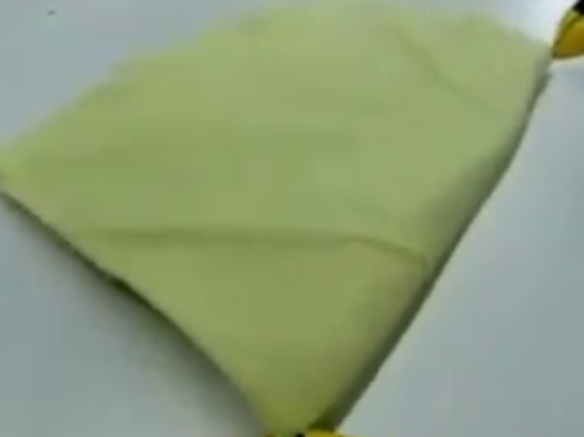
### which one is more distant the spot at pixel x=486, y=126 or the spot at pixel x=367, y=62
the spot at pixel x=367, y=62

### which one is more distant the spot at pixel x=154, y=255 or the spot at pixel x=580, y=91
the spot at pixel x=580, y=91

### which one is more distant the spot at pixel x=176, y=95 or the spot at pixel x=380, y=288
the spot at pixel x=176, y=95

